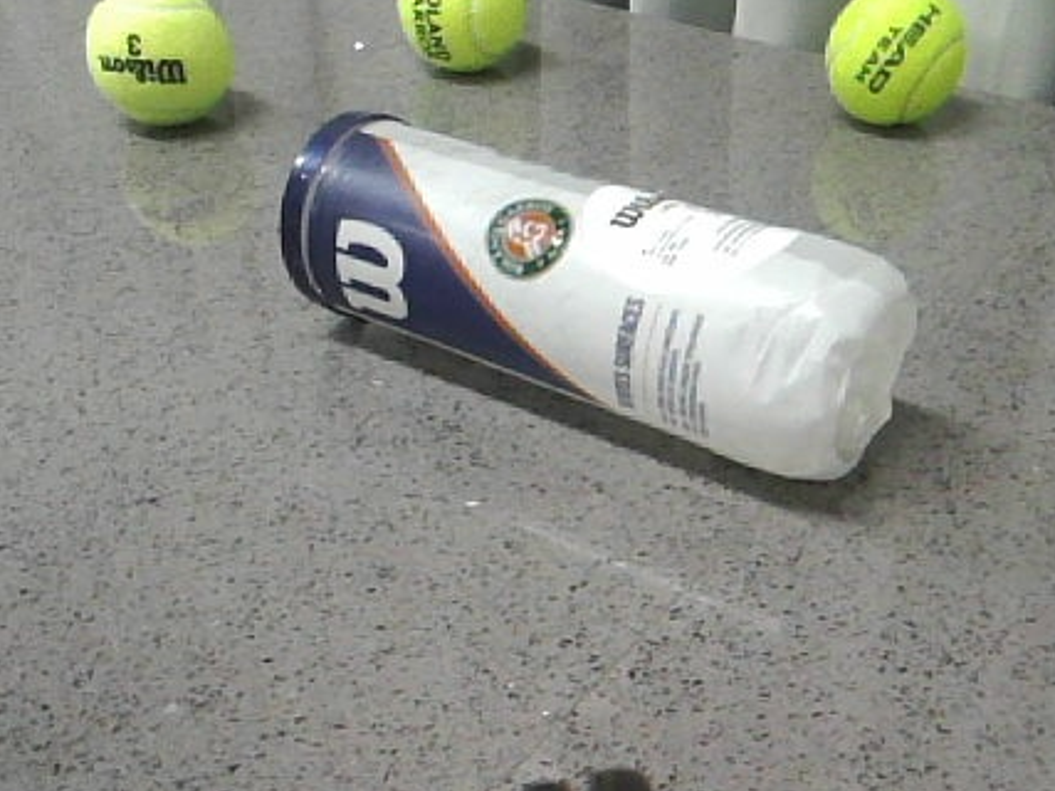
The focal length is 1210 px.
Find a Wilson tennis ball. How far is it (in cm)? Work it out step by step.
Pixel: (895, 45)
Endpoints: (826, 53), (964, 53)
Apparent size = 964 - 826 = 138 px
Real size ≈ 6.4 cm
Depth = focal length · real size / apparent size = 1210 · 6.4 / 138 = 56.1 cm
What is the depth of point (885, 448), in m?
0.414
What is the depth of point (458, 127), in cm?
61.4
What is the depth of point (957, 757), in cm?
31.4
